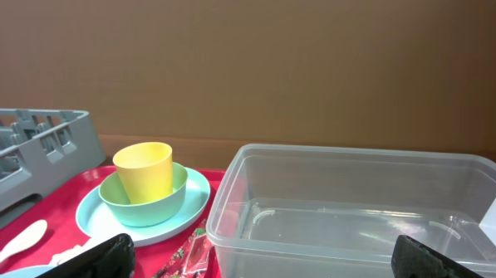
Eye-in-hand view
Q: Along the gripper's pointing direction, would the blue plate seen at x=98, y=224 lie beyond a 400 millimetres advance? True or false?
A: False
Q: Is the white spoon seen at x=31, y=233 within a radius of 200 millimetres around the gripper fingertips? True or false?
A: False
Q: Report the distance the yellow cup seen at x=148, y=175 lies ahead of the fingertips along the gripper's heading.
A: Around 222 millimetres
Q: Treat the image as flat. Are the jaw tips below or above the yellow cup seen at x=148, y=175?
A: Below
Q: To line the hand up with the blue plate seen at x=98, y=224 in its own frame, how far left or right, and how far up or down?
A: Left 224 millimetres, then down 172 millimetres
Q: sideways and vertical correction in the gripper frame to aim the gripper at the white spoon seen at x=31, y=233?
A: Left 296 millimetres, then down 169 millimetres
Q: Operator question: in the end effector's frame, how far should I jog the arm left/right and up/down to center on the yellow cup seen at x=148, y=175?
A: Left 147 millimetres, then down 101 millimetres
